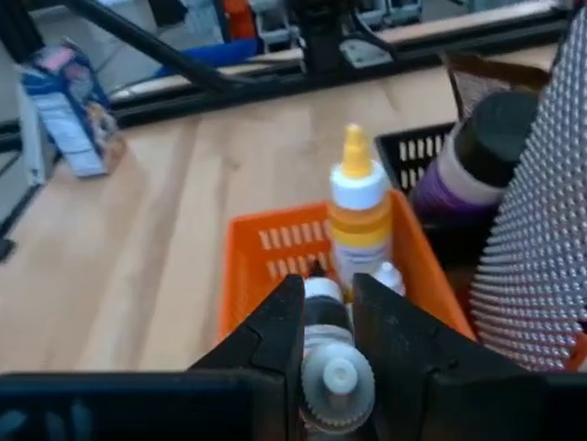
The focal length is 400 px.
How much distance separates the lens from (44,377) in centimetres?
3.5

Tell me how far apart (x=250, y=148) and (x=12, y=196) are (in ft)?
0.930

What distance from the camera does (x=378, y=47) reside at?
20.70 inches

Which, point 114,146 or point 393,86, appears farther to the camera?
point 393,86

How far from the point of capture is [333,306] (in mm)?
218

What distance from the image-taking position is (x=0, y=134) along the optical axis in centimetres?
55.6

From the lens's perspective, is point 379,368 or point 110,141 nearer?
point 379,368

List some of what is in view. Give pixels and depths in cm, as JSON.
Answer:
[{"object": "yellow-capped bottle", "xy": [358, 201], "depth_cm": 20.0}, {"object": "grater", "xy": [560, 184], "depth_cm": 13.5}, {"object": "tiny bottle", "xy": [334, 375], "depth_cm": 8.2}]

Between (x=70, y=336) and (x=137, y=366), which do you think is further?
(x=70, y=336)

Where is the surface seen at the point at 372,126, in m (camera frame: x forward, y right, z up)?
(0.434, 0.086, 0.102)

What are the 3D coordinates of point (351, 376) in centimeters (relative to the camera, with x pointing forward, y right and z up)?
(8.2, 1.2, -3.3)

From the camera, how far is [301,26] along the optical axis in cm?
49.2

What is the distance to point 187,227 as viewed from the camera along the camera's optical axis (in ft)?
1.155

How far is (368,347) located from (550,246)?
0.322ft

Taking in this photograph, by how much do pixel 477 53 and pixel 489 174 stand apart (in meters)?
0.394

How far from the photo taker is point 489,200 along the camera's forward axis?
0.685 feet

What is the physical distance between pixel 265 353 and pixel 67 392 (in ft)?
0.109

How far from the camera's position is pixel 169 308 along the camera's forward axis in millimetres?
284
